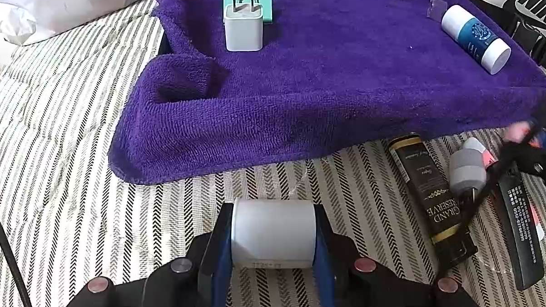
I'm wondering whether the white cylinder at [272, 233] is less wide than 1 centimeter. no
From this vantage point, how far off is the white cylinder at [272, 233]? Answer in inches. 3.7 inches
